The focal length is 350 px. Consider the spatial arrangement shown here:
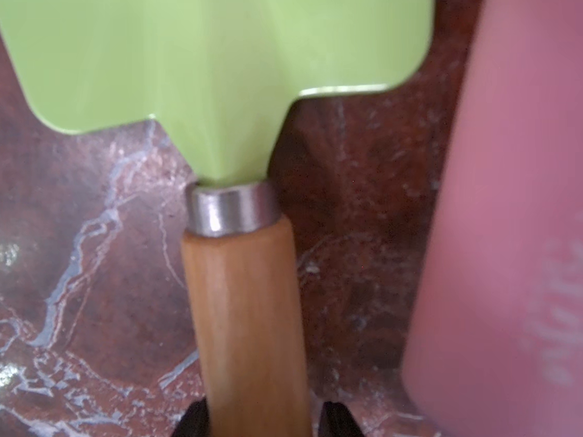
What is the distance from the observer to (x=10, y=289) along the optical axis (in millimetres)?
96

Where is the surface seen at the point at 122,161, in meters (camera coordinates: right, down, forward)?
(-0.039, -0.012, 0.077)

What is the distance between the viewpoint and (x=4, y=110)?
0.073 meters

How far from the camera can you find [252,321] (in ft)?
0.216

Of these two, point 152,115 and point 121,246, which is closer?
point 152,115

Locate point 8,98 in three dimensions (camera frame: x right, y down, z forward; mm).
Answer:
(-63, -25, 72)

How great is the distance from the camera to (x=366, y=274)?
0.281ft

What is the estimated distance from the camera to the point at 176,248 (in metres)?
0.086

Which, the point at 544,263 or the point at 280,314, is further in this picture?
the point at 280,314

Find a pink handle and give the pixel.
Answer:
(575, 172)

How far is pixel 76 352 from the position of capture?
105 mm

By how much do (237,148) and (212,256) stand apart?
1.9 centimetres

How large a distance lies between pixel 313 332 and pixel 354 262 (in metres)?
0.023

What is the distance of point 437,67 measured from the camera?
6.6 cm

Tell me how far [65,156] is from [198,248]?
0.138ft

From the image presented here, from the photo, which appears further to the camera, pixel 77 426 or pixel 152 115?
pixel 77 426

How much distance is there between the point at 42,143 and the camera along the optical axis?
76 millimetres
